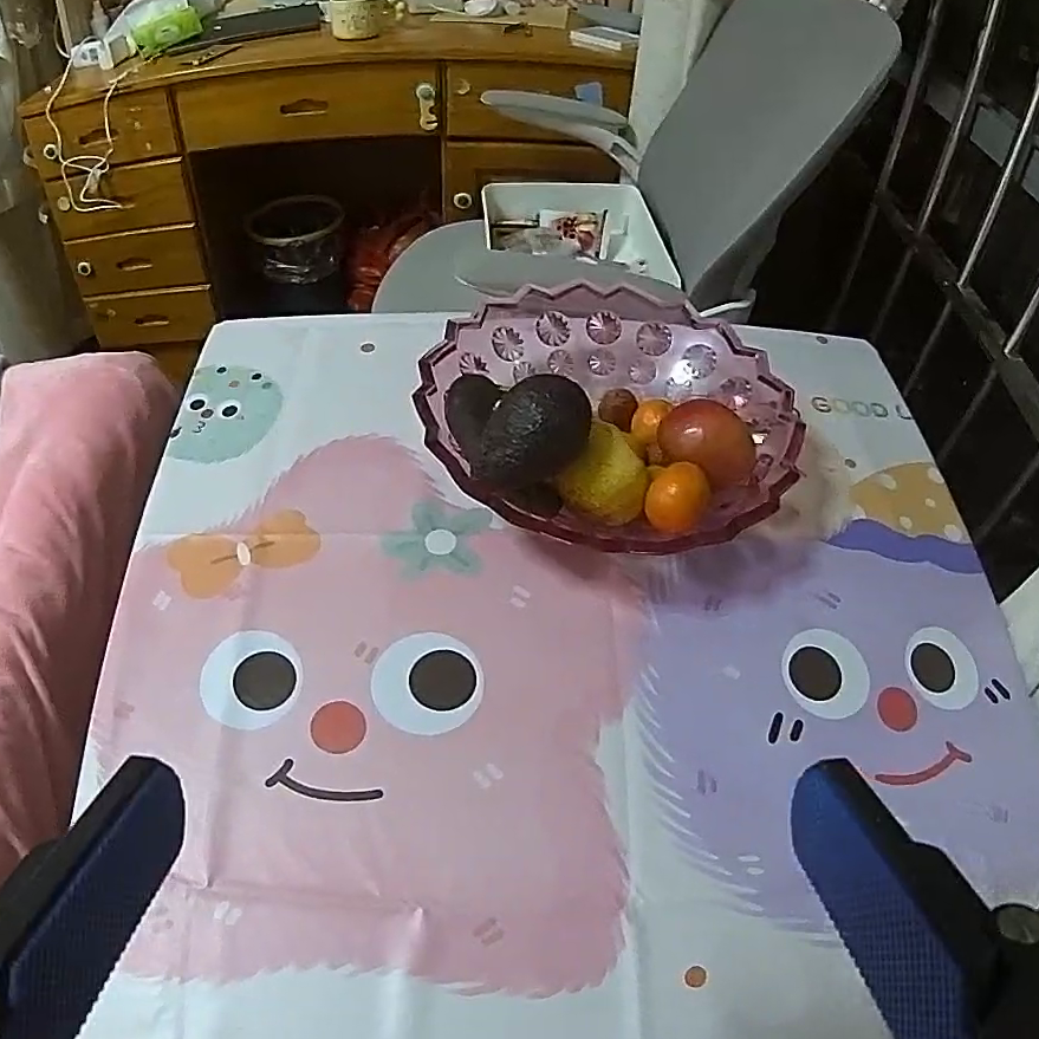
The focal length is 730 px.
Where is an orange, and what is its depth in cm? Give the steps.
Location: (675, 495)
Opposite edges: (677, 462), (677, 534)
Size in pixels = 534 - 462 = 72 px
Physical size ≈ 4.5 cm
Depth = focal length × physical size / size in pixels = 730 × 4.5 / 72 = 45.6 cm
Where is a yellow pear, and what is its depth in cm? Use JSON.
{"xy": [602, 482], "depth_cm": 44.4}
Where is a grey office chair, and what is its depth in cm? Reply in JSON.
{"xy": [767, 111], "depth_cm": 66.6}
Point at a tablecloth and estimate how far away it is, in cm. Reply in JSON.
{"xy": [435, 893], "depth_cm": 37.2}
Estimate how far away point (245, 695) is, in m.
0.44
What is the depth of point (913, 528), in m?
0.52
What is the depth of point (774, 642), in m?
0.46
